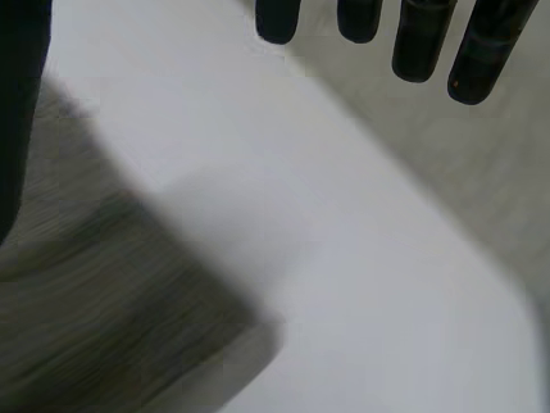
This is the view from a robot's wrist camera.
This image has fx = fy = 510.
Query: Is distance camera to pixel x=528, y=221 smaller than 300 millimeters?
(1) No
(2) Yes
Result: (1) No
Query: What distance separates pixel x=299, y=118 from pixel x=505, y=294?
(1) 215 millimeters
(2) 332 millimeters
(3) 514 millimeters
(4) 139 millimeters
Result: (2) 332 millimeters
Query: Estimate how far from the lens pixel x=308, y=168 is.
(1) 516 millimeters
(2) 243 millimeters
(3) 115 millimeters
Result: (1) 516 millimeters
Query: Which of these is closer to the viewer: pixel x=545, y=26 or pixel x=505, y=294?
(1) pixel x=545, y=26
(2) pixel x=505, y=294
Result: (1) pixel x=545, y=26
